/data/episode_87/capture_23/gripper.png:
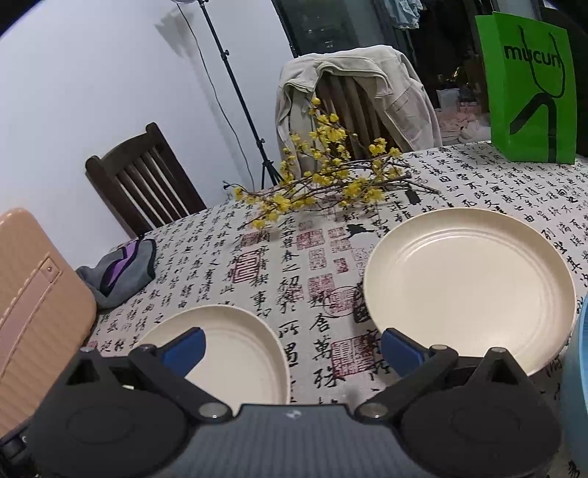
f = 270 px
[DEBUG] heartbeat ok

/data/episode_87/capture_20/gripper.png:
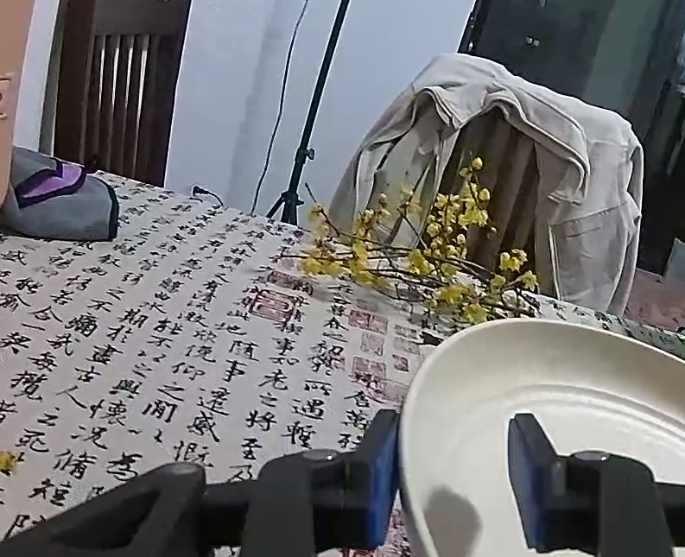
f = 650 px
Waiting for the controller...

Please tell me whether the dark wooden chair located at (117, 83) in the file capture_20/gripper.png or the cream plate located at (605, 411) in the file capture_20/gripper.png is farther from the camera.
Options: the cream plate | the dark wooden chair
the dark wooden chair
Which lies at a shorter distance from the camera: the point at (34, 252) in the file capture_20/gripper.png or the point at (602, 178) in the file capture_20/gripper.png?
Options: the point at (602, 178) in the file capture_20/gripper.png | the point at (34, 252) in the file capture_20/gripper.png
the point at (34, 252) in the file capture_20/gripper.png
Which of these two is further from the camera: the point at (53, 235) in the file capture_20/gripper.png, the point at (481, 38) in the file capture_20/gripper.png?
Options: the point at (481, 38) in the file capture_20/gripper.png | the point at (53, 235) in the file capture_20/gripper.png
the point at (481, 38) in the file capture_20/gripper.png
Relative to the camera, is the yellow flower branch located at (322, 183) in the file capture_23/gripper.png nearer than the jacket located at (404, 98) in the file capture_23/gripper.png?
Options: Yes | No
Yes
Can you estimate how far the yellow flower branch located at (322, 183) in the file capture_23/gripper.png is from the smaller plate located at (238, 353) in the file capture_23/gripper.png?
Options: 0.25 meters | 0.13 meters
0.25 meters
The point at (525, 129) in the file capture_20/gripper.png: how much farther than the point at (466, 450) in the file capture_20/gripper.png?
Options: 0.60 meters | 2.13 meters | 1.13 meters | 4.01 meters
1.13 meters
